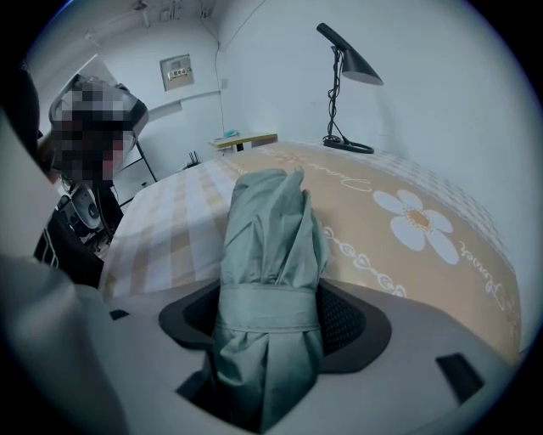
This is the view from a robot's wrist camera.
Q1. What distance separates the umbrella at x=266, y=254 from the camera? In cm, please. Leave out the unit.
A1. 7.1

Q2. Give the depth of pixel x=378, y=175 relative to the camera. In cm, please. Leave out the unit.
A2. 25.2

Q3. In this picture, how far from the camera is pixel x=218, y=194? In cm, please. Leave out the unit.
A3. 24.4

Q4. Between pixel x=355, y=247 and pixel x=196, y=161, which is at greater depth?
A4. pixel x=196, y=161

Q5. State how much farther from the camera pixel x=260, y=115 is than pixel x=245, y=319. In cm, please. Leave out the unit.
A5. 112.2

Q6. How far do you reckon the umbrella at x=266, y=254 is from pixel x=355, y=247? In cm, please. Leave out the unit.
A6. 11.2

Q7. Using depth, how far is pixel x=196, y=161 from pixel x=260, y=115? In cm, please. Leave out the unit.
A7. 145.9

